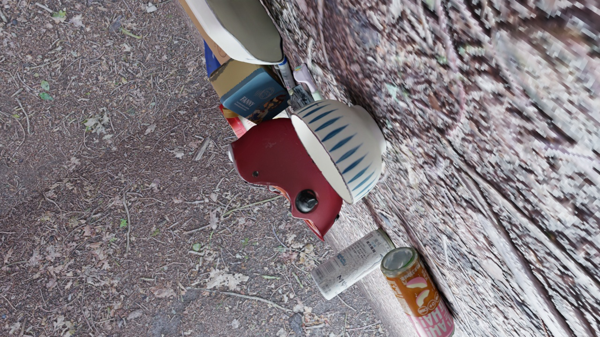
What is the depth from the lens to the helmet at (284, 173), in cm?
76.4
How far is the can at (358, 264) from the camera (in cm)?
74.7
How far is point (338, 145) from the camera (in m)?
0.426
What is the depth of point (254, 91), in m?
0.683
